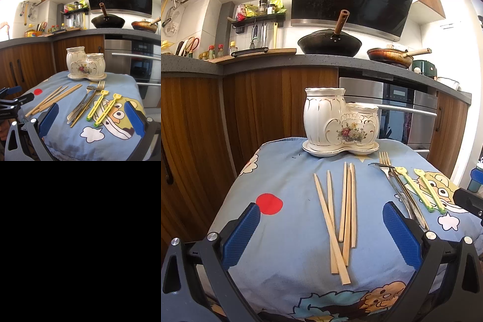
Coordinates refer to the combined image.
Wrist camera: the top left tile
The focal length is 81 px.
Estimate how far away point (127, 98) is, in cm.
22.5
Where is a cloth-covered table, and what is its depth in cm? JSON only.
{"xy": [117, 138], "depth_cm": 11.4}
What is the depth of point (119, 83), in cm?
32.6
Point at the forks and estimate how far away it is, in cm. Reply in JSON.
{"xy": [86, 101], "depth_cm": 22.5}
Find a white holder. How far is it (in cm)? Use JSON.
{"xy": [85, 64], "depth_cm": 32.1}
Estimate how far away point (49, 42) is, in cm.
59.3
